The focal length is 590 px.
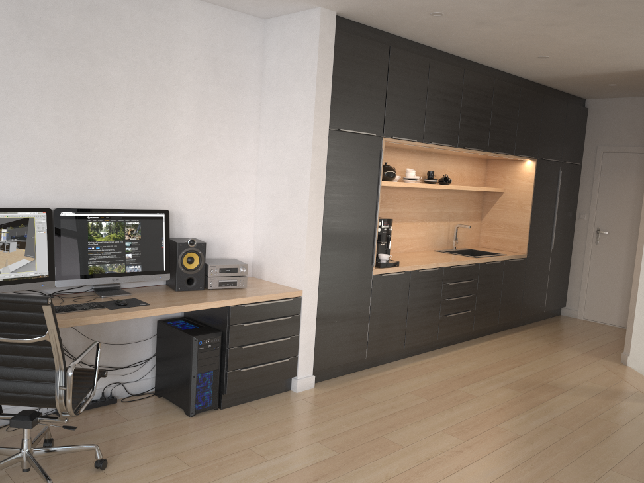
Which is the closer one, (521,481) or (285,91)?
(521,481)

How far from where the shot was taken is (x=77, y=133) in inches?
139

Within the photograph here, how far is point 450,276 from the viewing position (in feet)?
18.0

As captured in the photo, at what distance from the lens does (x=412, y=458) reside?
11.0ft

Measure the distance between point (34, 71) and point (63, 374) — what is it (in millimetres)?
1771

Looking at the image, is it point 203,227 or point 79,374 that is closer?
point 79,374

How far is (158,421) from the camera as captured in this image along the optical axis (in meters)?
3.61

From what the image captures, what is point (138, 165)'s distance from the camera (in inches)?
150

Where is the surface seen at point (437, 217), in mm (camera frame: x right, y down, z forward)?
(1235, -258, 6265)

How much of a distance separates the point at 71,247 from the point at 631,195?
242 inches

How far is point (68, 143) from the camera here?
3495 mm

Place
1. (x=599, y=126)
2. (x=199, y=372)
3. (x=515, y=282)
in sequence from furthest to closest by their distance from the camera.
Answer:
(x=599, y=126)
(x=515, y=282)
(x=199, y=372)

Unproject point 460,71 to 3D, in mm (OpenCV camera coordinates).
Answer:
(1229, -1507, 5195)

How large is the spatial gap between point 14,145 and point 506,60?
4.07 m

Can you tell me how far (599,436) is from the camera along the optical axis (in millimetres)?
3843

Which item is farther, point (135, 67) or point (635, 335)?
point (635, 335)

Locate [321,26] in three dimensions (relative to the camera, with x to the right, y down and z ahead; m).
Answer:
(0.00, -1.46, 3.98)

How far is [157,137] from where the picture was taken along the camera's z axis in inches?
153

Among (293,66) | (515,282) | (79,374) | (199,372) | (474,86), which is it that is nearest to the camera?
(79,374)

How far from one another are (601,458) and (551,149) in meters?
3.96

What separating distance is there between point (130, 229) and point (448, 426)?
7.89ft

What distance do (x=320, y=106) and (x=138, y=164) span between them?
4.21 ft

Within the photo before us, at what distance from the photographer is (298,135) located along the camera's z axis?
4.16 m
